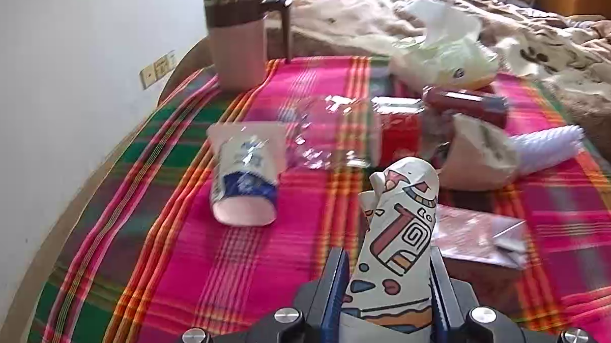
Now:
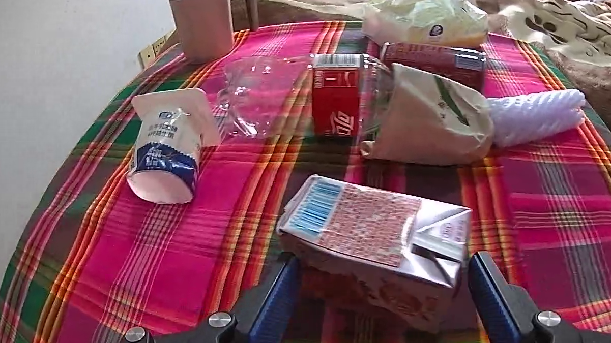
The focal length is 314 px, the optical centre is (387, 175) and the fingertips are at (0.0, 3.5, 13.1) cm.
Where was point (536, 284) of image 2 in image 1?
[556, 277]
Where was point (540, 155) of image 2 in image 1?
[550, 181]
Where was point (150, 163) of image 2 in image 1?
[243, 190]
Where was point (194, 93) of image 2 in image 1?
[273, 127]
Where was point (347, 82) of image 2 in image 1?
[409, 124]
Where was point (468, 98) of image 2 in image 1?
[499, 139]
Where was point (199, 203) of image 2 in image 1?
[280, 225]
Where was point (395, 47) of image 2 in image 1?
[433, 91]
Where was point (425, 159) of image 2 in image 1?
[469, 187]
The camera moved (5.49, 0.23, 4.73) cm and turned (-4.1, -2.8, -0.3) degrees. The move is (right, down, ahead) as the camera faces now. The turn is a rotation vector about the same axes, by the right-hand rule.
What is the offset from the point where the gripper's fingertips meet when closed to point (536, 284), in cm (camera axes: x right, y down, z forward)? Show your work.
Same point in image 1: (556, 277)
Lens distortion: too large to triangulate
Estimated depth ≈ 15.0 cm
Right of the camera ≈ 8.1 cm
Down from the camera ≈ 6.0 cm
Offset = (right, down, depth) − fingertips = (8.1, 6.0, 15.0) − (0.0, 3.5, 13.1) = (8.1, 2.5, 1.9) cm
Between the fingers? no
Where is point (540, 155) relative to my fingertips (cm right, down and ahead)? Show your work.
Same point in image 1: (550, 181)
Lens distortion: too large to triangulate
Estimated depth ≈ 22.6 cm
Right of the camera ≈ 12.0 cm
Down from the camera ≈ -1.6 cm
Offset = (right, down, depth) − fingertips = (12.0, -1.6, 22.6) − (0.0, 3.5, 13.1) = (12.0, -5.1, 9.5) cm
Between the fingers? no
